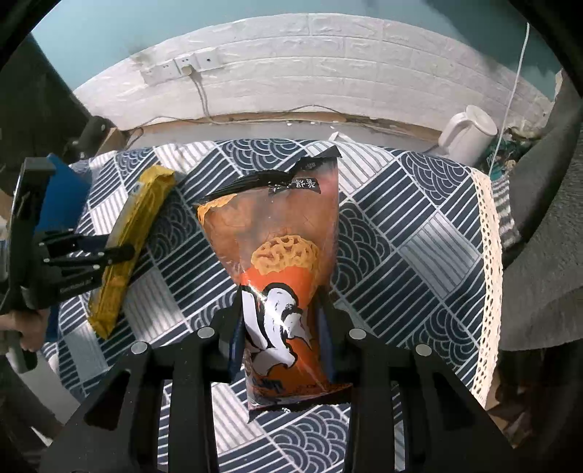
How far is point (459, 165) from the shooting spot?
205 mm

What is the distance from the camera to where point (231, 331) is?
81mm

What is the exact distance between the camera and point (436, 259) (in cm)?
19.1

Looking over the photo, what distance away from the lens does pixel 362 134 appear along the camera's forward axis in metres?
0.707

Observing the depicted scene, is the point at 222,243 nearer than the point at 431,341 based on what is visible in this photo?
Yes

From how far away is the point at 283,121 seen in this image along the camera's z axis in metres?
0.770

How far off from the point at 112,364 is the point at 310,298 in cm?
28.3

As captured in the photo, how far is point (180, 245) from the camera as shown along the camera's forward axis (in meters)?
0.242

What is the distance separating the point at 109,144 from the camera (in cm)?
80.9

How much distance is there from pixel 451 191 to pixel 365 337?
0.756ft

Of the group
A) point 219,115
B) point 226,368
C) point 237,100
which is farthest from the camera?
point 219,115

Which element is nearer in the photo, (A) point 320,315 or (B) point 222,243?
(A) point 320,315

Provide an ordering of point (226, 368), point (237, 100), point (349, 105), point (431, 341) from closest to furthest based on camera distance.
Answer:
1. point (226, 368)
2. point (431, 341)
3. point (349, 105)
4. point (237, 100)

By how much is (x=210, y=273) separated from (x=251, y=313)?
0.147m

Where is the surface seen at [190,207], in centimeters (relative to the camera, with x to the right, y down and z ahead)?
(-11.0, -3.3, 25.0)

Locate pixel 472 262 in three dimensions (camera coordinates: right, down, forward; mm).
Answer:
(203, 28, 175)

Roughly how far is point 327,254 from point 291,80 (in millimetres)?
708

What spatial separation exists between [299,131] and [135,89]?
72.2cm

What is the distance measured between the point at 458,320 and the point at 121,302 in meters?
0.378

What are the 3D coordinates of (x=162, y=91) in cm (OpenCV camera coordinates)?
(-47.6, -57.3, 66.1)

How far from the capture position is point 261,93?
67.2 cm

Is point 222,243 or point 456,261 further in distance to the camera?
point 456,261

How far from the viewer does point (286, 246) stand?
0.356 ft
